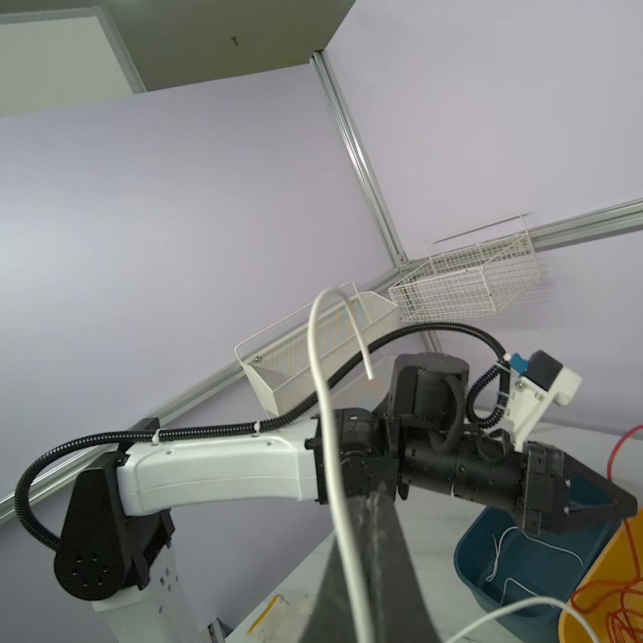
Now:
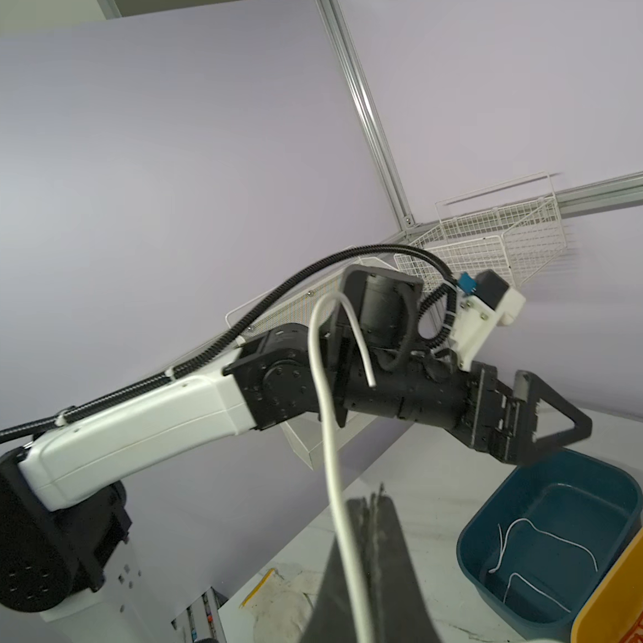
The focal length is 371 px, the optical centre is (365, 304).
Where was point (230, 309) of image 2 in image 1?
[238, 342]
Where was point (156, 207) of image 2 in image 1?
[174, 251]
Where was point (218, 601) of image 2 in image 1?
[224, 632]
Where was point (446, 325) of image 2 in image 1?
moved
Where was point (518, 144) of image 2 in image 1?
[493, 190]
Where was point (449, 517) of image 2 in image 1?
[446, 534]
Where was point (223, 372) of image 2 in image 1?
moved
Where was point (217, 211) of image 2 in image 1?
[228, 253]
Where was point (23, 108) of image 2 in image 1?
[64, 170]
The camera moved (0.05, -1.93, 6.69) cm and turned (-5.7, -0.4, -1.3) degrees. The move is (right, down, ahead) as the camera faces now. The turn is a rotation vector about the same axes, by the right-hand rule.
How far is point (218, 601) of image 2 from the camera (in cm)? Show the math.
Same point in image 1: (224, 632)
Lens distortion: small, but non-square pixels can throw off triangulation
Estimated depth ≈ 69.4 cm
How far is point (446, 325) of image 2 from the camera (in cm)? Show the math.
Same point in image 1: it moved, so can't triangulate
Estimated depth ≈ 34.4 cm
